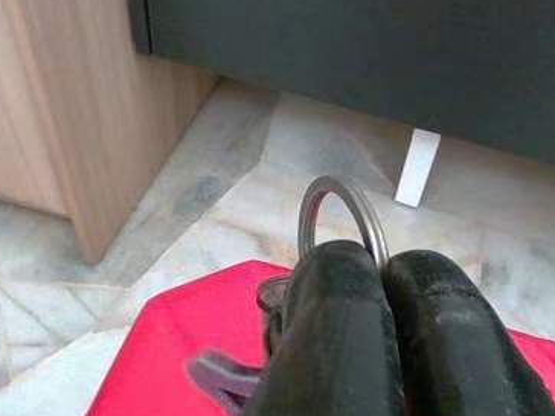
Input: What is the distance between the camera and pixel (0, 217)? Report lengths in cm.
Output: 87.9 cm.
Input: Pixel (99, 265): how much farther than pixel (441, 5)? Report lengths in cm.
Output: 23.2 cm.
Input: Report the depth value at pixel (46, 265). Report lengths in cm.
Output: 82.9 cm.
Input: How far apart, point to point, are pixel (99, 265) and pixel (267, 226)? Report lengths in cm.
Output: 23.1 cm.
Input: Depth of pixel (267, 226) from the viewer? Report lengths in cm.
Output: 89.2 cm.
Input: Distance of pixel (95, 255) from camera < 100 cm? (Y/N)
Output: Y.
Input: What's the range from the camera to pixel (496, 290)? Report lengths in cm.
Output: 83.7 cm.
